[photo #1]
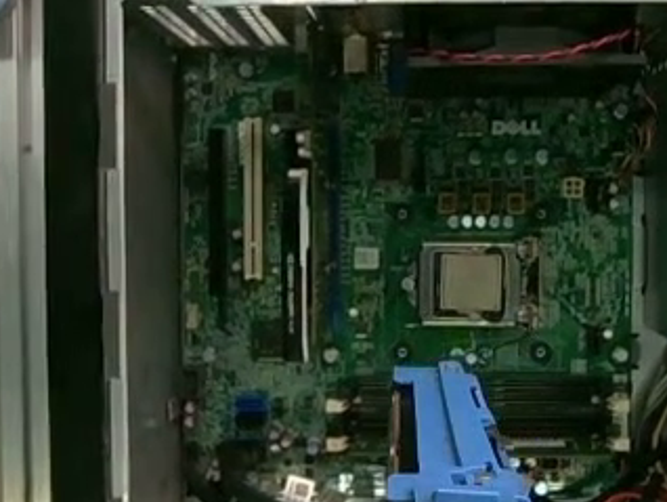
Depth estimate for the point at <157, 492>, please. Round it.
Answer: roughly 43 centimetres
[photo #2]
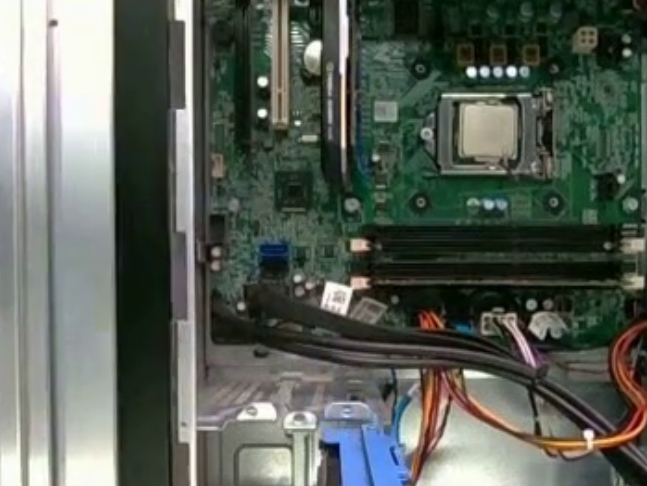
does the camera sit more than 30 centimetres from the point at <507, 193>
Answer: yes
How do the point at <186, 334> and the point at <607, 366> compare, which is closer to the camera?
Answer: the point at <186, 334>
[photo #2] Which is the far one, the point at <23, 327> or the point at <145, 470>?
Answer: the point at <23, 327>
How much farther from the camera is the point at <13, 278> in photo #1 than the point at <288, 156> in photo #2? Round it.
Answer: 7 centimetres
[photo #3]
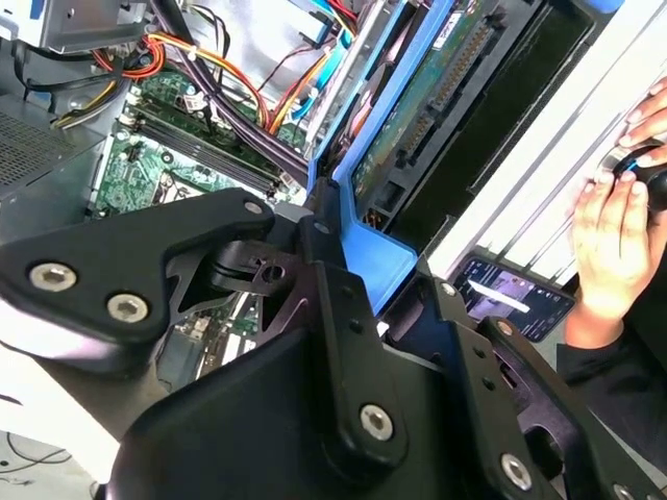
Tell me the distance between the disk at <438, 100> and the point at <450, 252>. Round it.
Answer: roughly 37 centimetres
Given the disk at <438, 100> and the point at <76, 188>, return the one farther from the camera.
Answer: the point at <76, 188>
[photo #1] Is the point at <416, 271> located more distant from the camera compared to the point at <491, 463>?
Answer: yes
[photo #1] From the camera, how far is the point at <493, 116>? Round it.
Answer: roughly 44 centimetres
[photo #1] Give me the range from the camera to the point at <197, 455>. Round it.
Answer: roughly 46 centimetres
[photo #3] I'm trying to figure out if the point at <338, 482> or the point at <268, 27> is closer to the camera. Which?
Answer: the point at <338, 482>
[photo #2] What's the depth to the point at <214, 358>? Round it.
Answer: roughly 42 centimetres
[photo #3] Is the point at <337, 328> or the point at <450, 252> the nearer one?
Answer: the point at <337, 328>
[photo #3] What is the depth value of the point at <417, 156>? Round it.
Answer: roughly 13 centimetres
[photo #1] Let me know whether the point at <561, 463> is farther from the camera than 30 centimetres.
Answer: yes
